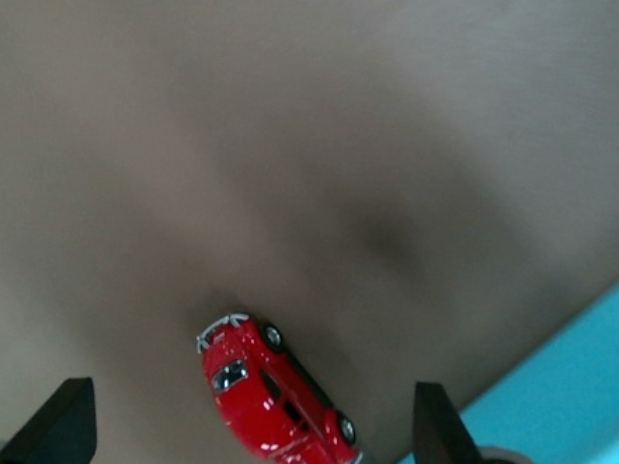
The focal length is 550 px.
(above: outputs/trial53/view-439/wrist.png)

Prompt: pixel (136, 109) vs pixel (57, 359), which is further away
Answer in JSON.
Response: {"estimate": "pixel (57, 359)"}

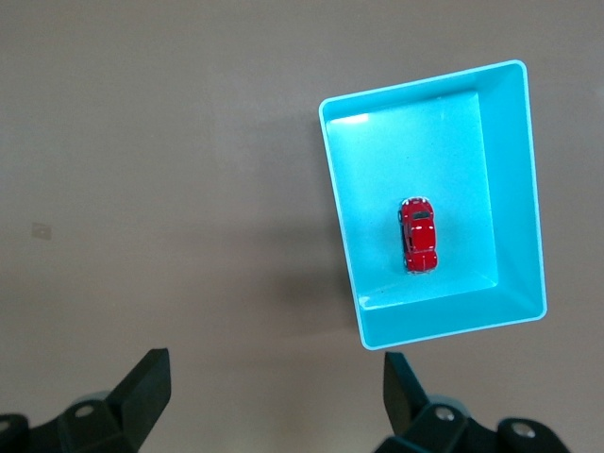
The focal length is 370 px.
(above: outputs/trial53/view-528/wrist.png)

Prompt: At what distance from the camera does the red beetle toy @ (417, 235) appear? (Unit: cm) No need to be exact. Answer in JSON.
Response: {"estimate_cm": 51}

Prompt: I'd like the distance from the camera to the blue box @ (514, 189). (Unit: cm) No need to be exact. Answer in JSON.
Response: {"estimate_cm": 47}

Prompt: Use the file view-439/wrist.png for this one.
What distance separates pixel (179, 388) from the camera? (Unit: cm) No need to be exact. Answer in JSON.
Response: {"estimate_cm": 35}

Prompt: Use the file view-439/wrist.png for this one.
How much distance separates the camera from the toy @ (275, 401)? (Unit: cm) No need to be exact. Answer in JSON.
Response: {"estimate_cm": 29}

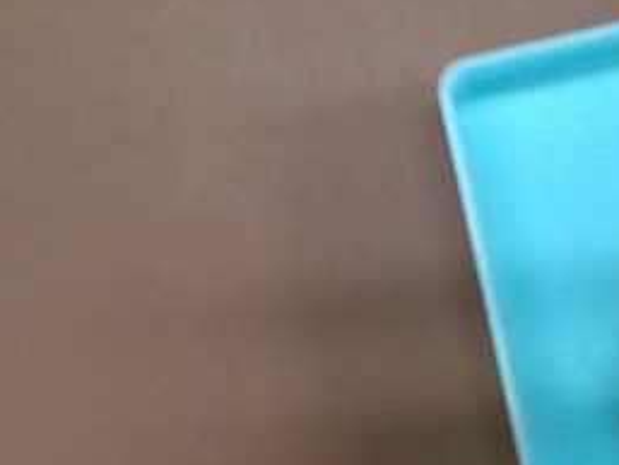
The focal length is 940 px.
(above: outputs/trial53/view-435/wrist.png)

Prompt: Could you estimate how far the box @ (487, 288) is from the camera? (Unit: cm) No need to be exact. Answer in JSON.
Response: {"estimate_cm": 45}

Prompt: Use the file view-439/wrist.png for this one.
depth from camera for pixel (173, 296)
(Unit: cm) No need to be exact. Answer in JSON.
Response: {"estimate_cm": 33}

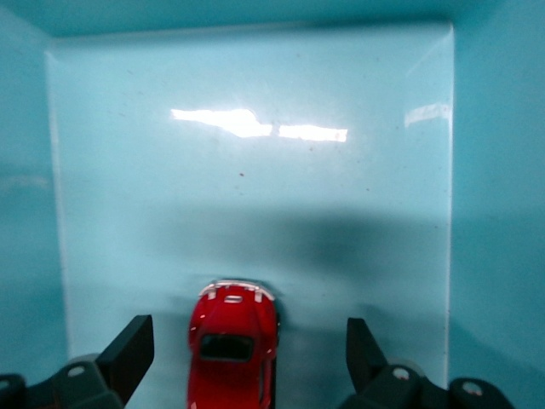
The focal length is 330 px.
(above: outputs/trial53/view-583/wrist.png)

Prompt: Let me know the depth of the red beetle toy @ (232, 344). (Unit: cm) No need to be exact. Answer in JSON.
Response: {"estimate_cm": 15}

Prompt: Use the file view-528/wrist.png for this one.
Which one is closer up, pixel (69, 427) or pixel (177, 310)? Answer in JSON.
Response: {"estimate": "pixel (69, 427)"}

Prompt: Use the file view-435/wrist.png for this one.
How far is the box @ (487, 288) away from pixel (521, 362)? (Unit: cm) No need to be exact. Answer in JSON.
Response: {"estimate_cm": 10}

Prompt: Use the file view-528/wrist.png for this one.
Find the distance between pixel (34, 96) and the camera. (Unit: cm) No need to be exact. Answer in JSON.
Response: {"estimate_cm": 53}

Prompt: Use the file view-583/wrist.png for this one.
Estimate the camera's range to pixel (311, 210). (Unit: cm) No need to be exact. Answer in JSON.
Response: {"estimate_cm": 18}

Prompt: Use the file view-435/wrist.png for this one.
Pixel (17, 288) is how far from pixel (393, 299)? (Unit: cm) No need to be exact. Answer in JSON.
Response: {"estimate_cm": 22}

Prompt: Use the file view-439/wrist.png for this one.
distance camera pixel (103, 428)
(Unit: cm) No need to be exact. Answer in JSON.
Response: {"estimate_cm": 37}

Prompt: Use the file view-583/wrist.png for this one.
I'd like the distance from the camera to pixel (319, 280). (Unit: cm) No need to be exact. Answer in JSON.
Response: {"estimate_cm": 18}

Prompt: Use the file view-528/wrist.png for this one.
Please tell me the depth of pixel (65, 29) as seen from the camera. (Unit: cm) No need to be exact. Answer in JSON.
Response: {"estimate_cm": 51}

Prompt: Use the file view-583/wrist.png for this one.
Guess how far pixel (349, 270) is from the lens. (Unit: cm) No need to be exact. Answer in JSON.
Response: {"estimate_cm": 18}

